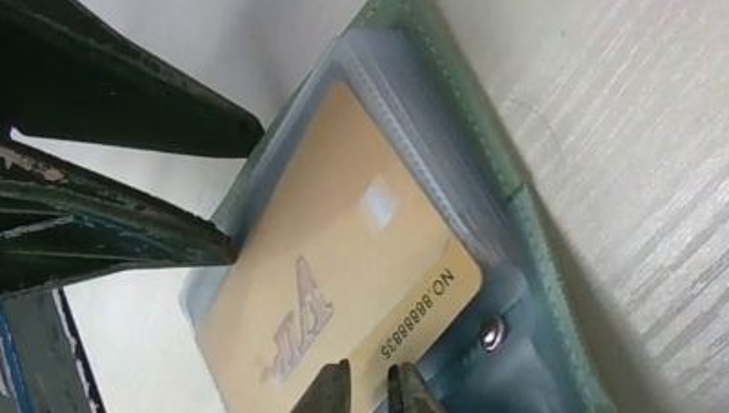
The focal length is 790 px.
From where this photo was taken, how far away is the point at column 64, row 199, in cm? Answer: 16.7 cm.
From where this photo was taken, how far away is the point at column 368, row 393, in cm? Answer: 15.5 cm.
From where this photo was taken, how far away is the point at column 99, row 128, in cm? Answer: 21.0 cm.
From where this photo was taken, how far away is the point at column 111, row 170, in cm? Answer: 29.3 cm.
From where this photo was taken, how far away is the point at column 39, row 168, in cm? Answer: 16.5 cm.
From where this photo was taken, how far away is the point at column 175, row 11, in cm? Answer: 26.1 cm.
